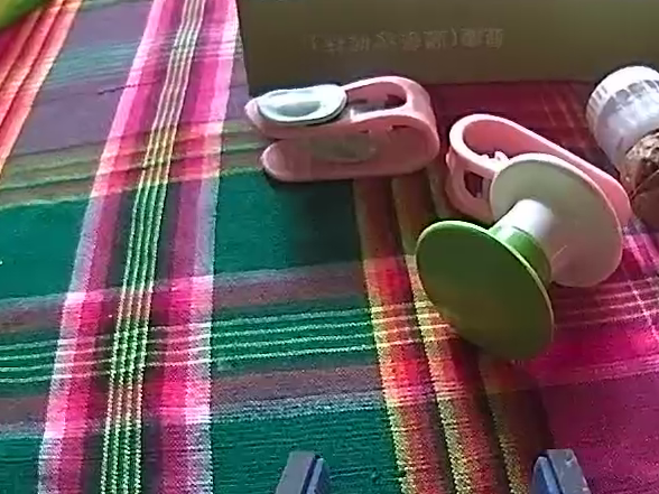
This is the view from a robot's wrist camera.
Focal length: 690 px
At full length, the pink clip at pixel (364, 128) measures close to 43 mm.
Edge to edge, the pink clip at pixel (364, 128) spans 25 mm.
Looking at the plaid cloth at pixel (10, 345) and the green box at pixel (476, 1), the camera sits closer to the plaid cloth.
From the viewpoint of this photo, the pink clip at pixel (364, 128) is 172 mm away.
